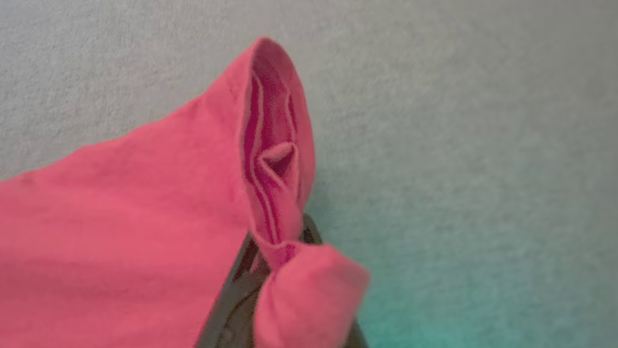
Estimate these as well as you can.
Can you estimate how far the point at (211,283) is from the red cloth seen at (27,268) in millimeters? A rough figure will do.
Approx. 59 millimetres.
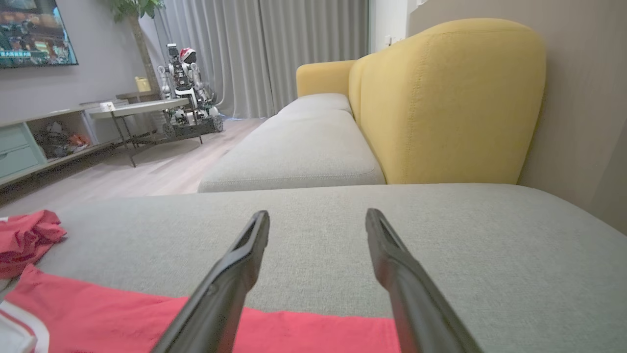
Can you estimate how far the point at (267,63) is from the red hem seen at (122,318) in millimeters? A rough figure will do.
Approx. 3774 millimetres.
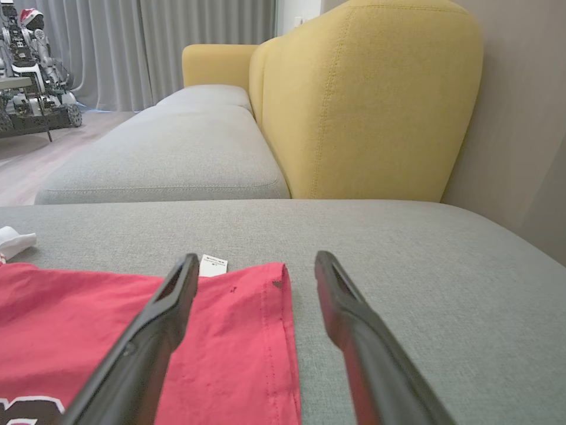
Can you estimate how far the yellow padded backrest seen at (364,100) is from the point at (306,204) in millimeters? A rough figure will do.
Approx. 217 millimetres.
